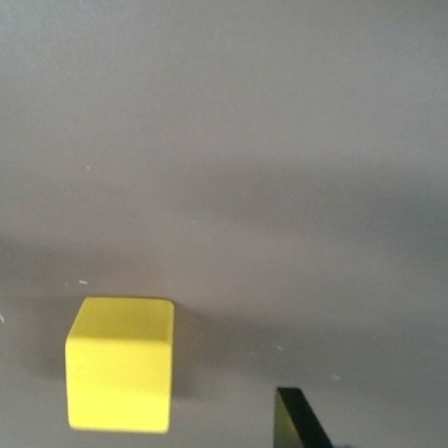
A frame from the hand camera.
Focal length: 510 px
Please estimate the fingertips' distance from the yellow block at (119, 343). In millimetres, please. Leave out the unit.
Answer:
69
